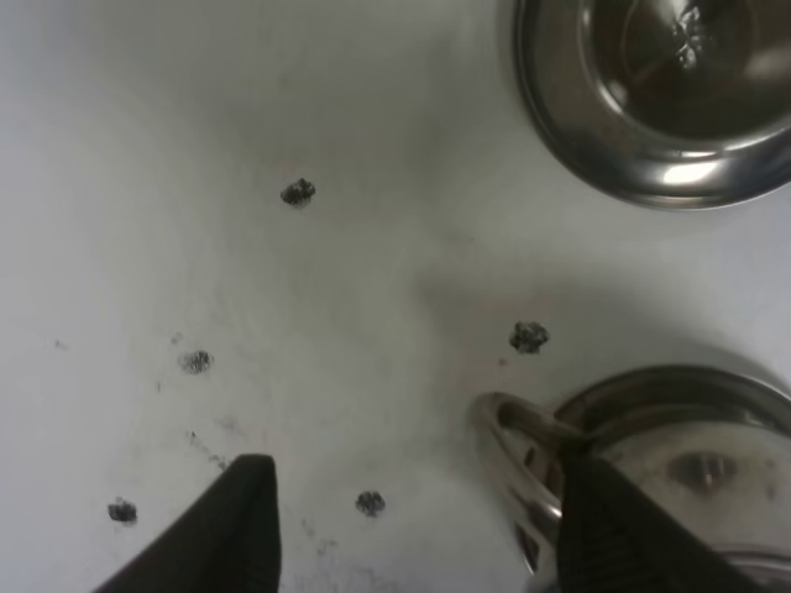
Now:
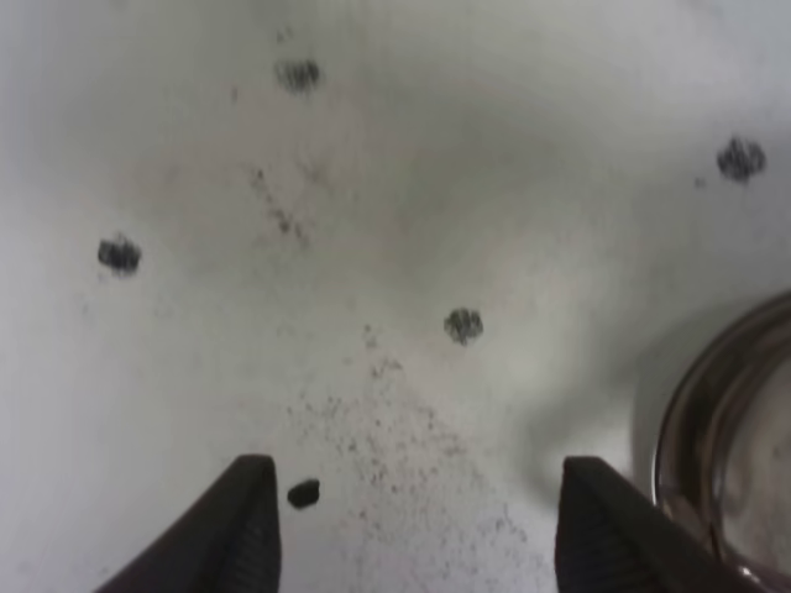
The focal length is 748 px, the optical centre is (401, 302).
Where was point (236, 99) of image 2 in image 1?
[159, 388]
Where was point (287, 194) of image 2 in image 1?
[215, 443]
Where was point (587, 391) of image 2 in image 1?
[477, 530]
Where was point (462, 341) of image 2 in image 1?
[373, 514]
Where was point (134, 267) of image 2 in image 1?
[134, 518]
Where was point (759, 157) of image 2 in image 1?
[542, 331]
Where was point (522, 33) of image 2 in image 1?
[335, 290]
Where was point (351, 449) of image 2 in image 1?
out of view
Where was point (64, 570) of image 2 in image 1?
out of view
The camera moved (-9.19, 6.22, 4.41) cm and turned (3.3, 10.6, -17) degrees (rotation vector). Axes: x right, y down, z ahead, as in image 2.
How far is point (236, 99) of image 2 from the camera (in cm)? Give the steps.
Same point in image 1: (159, 388)
Lens distortion: small
Without the rotation = (159, 388) rotated by (-3.3, -10.6, 17) degrees = (-29, 337)
Disparity in x = -29 − 236 = -265 px
Pixels from centre = -29 − 401 = -430 px
Depth = (focal length × move right − pixels from centre × move ahead) / disparity = (748 × (-9.19) − (-430) × 4.41) / (-265) = (-6874.12 − (-1896.3)) / (-265) = -4977.82 / (-265) = 18.8 cm
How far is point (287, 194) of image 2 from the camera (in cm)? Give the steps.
Same point in image 1: (215, 443)
Lens distortion: small
Without the rotation = (215, 443) rotated by (-3.3, -10.6, 17) degrees = (14, 412)
Disparity in x = 14 − 287 = -273 px
Pixels from centre = 14 − 401 = -387 px
Depth = (focal length × move right − pixels from centre × move ahead) / disparity = (748 × (-9.19) − (-387) × 4.41) / (-273) = (-6874.12 − (-1706.67)) / (-273) = -5167.45 / (-273) = 18.9 cm
